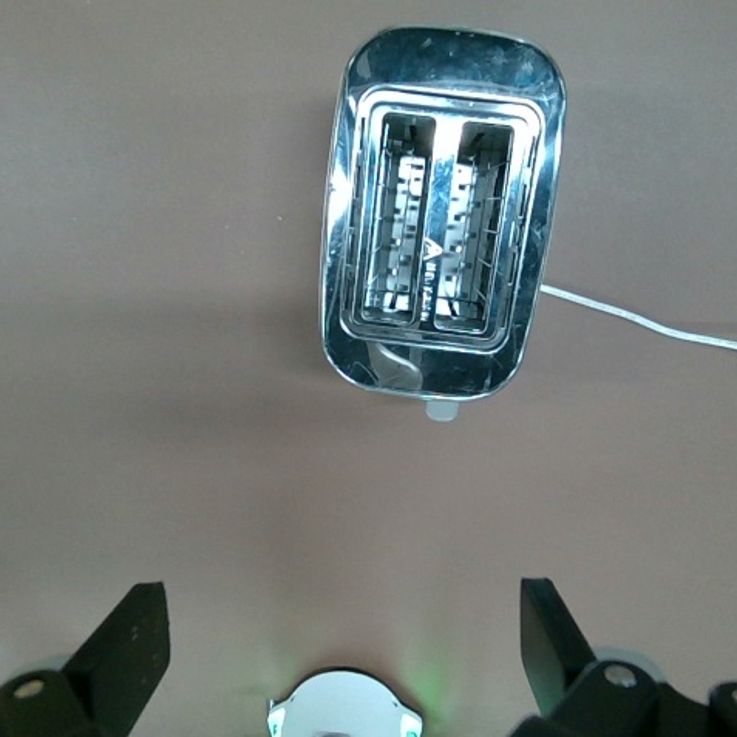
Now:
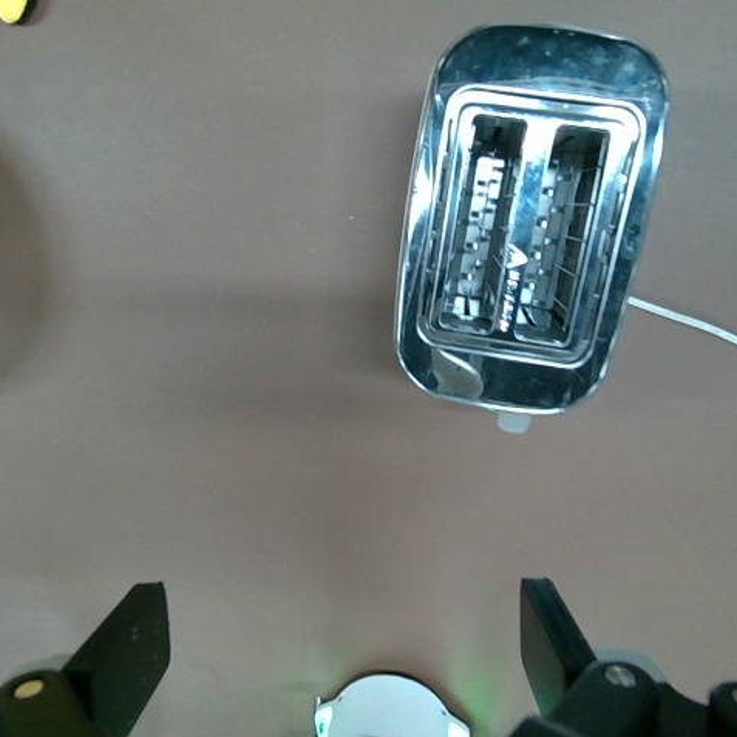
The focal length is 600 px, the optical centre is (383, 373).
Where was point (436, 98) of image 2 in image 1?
[348, 97]
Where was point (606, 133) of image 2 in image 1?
[510, 129]
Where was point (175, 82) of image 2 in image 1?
[96, 87]
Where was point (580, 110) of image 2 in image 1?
[484, 108]
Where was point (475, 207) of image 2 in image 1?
[398, 205]
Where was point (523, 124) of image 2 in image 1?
[432, 122]
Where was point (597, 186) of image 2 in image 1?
[506, 180]
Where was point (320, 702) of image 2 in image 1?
[273, 703]
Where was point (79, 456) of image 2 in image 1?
[12, 470]
